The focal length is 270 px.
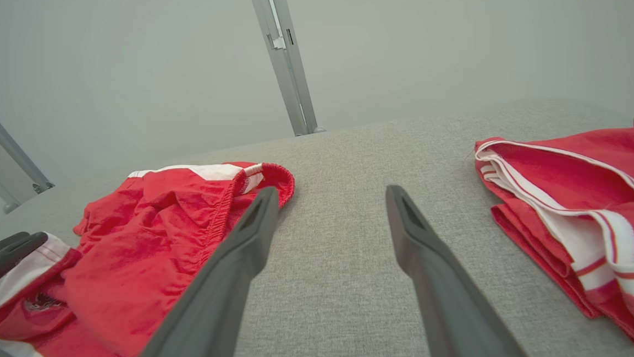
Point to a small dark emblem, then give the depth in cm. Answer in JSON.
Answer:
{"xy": [39, 302], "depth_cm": 23.6}

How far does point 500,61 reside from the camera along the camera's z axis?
62.7 centimetres

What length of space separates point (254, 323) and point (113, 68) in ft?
2.693

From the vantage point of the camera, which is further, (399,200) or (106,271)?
(106,271)

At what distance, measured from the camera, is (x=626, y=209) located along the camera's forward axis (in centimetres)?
15.9

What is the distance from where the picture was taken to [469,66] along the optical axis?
0.641 m

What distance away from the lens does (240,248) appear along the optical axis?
0.079m

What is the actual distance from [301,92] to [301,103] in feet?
0.106

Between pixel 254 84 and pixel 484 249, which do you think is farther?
pixel 254 84

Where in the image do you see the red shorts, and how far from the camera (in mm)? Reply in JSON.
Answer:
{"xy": [135, 261], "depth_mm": 250}

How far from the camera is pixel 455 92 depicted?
0.679 m

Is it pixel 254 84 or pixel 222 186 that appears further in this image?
pixel 254 84

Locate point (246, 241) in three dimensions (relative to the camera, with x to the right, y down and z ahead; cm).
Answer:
(-2.1, 1.9, 8.2)

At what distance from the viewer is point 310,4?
0.595 m

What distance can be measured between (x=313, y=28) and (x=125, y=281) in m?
0.613

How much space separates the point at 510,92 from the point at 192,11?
2.627 ft

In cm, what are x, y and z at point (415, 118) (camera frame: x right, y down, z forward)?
(15.6, -9.5, 42.1)

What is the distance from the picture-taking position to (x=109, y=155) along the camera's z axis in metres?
0.884

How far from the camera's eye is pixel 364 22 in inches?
23.88
